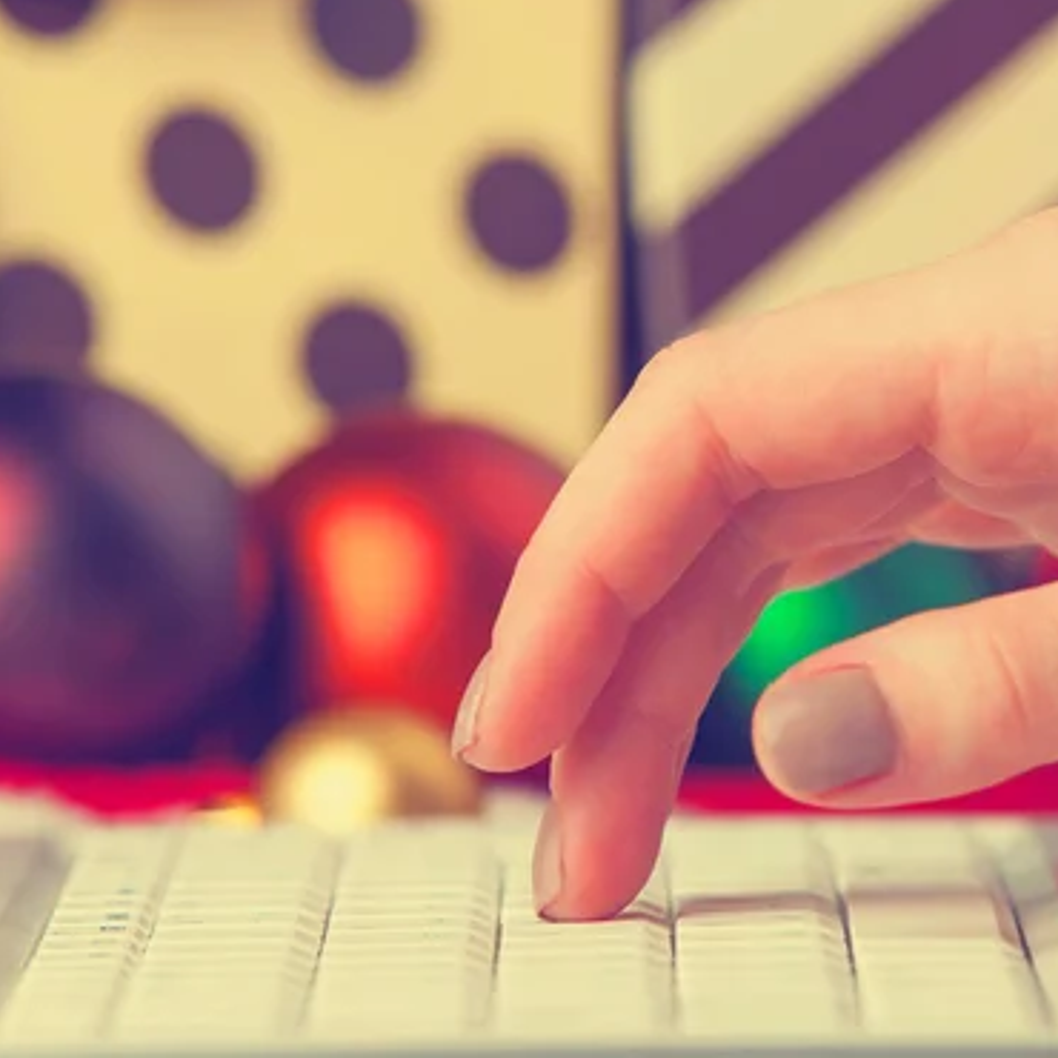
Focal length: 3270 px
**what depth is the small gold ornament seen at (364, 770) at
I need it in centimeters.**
44

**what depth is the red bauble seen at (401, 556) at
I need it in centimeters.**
49

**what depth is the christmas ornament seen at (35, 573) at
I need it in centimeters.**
47

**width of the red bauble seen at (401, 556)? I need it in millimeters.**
47

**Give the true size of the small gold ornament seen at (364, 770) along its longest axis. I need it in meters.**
0.03

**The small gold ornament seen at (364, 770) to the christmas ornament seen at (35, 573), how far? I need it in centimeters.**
6

